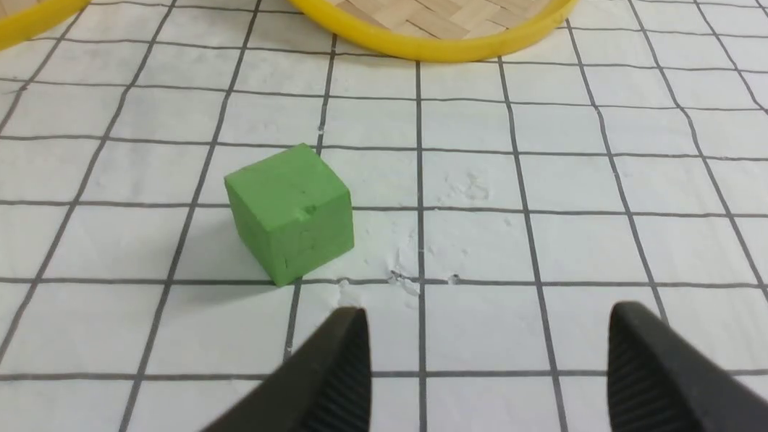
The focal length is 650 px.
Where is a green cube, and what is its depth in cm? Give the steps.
Pixel: (289, 194)
Endpoints: (267, 159), (320, 265)
Size in pixels = sqrt((320 - 267)^2 + (265 - 159)^2) = 119 px
Real size: about 4.7 cm
Depth = focal length * real size / size in pixels = 650 * 4.7 / 119 = 25.7 cm
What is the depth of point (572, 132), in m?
0.34
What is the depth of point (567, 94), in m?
0.36
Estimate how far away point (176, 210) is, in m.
0.28
